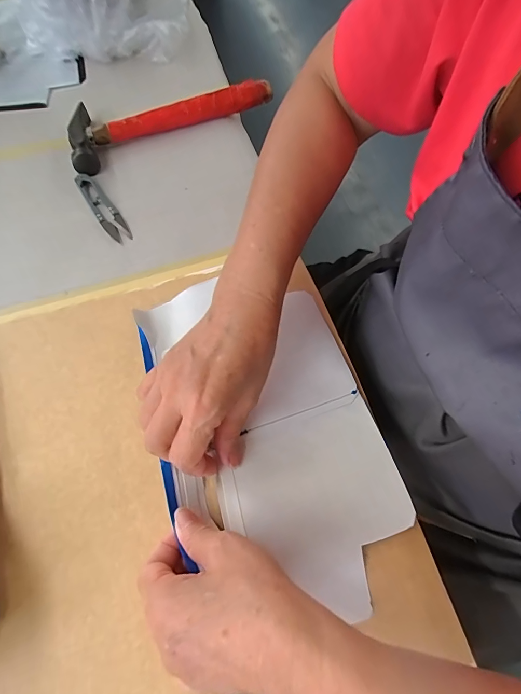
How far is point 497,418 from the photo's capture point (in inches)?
7.96

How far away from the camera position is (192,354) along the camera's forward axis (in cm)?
25.1

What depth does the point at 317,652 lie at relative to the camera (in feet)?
0.539

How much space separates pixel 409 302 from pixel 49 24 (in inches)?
21.36

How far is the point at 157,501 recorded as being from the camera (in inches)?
11.21

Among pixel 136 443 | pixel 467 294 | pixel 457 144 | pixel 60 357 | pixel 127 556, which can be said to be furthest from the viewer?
pixel 60 357

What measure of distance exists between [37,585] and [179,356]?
197 millimetres

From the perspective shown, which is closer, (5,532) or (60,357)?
(5,532)

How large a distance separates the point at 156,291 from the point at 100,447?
0.497 ft

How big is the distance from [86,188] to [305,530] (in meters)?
0.407

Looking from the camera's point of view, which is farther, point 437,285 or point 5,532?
point 5,532

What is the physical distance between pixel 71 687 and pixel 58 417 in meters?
0.185

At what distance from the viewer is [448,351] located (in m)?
0.221

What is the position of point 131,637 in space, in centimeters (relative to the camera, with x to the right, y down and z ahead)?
(-8.9, 20.1, 25.3)

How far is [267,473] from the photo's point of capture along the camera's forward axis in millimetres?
287

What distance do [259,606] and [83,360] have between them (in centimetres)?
24.9

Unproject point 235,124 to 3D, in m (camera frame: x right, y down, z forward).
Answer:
(-0.031, -0.277, 0.455)

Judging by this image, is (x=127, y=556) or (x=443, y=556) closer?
(x=127, y=556)

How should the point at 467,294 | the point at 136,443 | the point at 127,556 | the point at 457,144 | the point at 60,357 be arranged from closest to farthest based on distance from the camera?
the point at 467,294 → the point at 457,144 → the point at 127,556 → the point at 136,443 → the point at 60,357

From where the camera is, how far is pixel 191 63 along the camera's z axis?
51.5cm

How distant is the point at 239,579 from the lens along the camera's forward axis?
7.56 inches

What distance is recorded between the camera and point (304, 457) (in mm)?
291

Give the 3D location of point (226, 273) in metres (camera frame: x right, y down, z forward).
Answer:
(-0.026, -0.056, 0.278)
